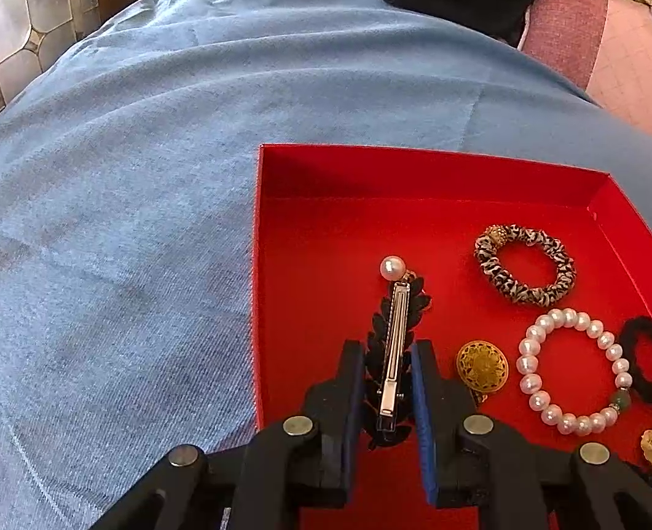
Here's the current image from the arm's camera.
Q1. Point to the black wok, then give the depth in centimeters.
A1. not in the image

Q2. At which pixel can you see the gold disc, and how far away, in centimeters?
A2. 482,365, 14.7cm

Q3. Check whether the distance from the camera to the point at 201,364 exceeds 31cm.
A3. nope

Q4. Give a pixel on a black leaf-shaped hair clip, and its distance along the optical axis in centimeters.
A4. 395,335, 12.4cm

Q5. Which of the point at 332,2 or the point at 234,403 is the shorter distance from the camera?
A5. point at 234,403

Q6. How far into the scene is the red tray at pixel 294,211, counting from the camera (centimeters)? Digits only.
A6. 19.6

